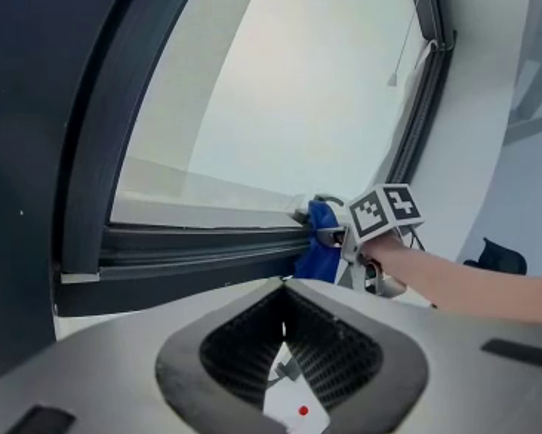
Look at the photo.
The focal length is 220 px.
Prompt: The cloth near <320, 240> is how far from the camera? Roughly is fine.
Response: ~42 centimetres

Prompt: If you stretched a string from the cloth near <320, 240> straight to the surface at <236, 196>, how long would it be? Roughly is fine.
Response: ~18 centimetres

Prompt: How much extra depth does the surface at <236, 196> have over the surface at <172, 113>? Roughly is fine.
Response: ~13 centimetres

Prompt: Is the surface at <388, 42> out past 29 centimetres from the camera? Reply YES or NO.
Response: YES

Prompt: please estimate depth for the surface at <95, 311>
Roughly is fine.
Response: ~19 centimetres

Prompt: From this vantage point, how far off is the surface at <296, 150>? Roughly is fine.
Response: ~39 centimetres

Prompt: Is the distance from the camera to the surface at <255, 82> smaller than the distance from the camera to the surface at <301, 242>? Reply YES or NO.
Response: YES

